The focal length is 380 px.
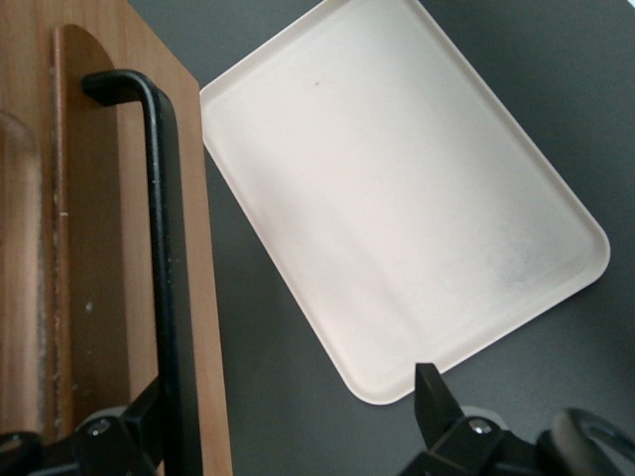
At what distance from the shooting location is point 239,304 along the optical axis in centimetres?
40.2

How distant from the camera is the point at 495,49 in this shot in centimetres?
37.9

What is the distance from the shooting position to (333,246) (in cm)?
38.8

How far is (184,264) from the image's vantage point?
13.6 cm

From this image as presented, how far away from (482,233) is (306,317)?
190mm

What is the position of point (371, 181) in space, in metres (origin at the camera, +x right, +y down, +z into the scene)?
(0.050, -0.057, 0.388)

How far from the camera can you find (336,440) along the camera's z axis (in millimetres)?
367

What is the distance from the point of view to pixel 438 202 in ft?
1.225

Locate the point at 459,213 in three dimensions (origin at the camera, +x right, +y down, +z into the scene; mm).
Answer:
(133, -24, 368)

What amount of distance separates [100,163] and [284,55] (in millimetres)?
321

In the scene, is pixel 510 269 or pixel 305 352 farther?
pixel 305 352

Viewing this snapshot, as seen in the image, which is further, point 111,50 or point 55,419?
point 111,50

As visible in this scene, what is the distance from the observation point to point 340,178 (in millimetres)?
394

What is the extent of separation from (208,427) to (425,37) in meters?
0.402

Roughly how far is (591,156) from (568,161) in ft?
0.068

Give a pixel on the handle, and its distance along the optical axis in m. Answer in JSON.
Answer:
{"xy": [164, 267], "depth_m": 0.128}

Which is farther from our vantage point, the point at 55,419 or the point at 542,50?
the point at 542,50

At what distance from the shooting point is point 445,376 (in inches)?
13.98
